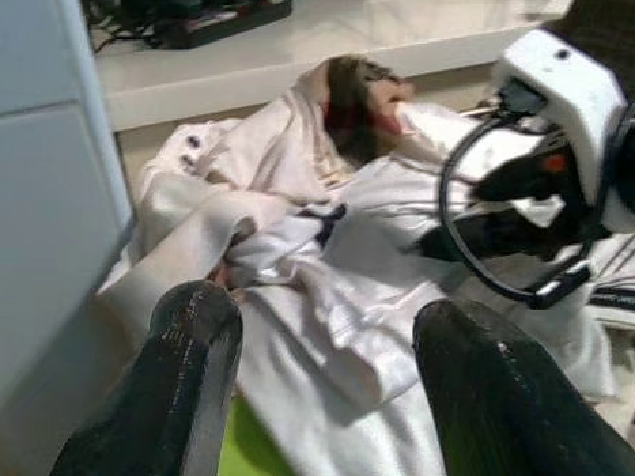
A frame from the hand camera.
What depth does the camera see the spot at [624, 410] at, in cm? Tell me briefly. Approximately 33.8 centimetres.
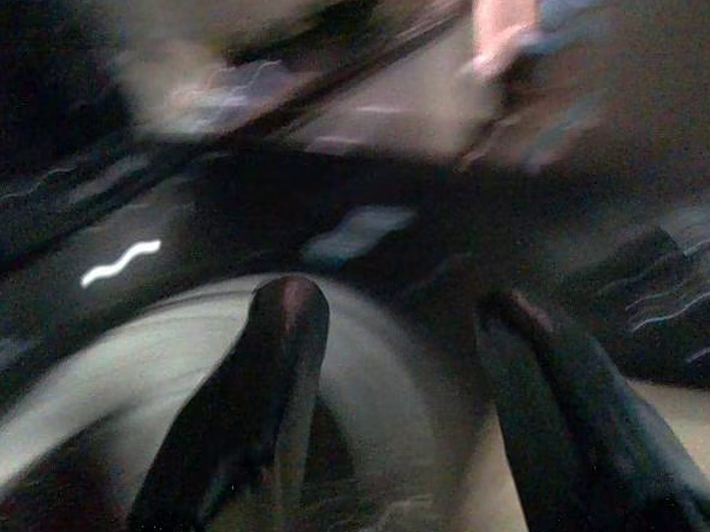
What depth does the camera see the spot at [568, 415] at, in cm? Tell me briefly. Approximately 6.6 centimetres.
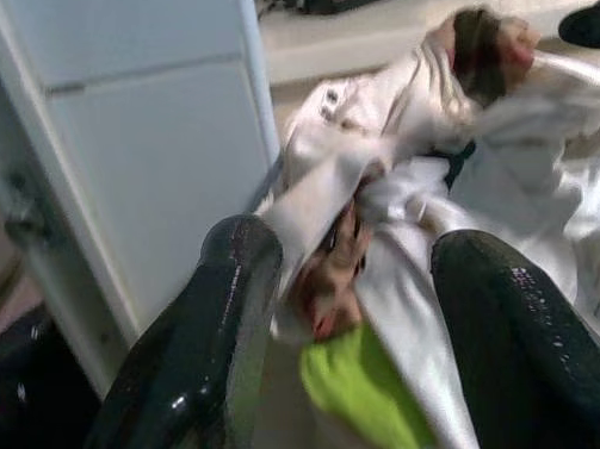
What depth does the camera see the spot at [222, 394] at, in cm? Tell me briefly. Approximately 6.1 centimetres.
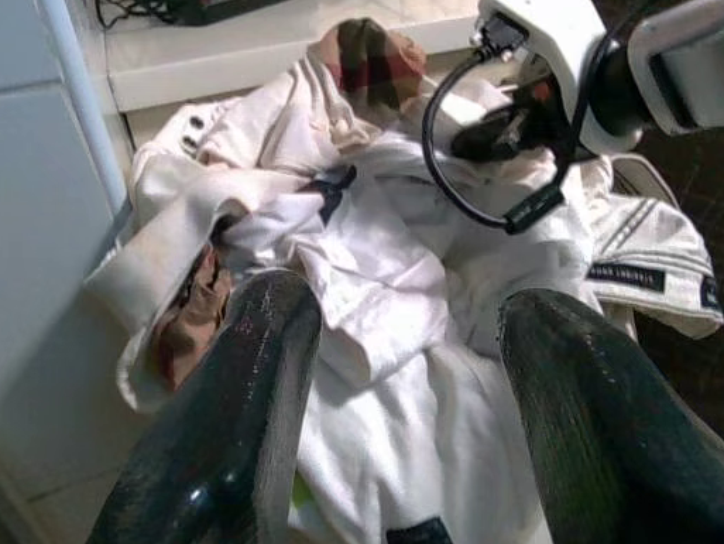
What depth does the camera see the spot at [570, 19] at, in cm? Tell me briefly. Approximately 29.8 centimetres.
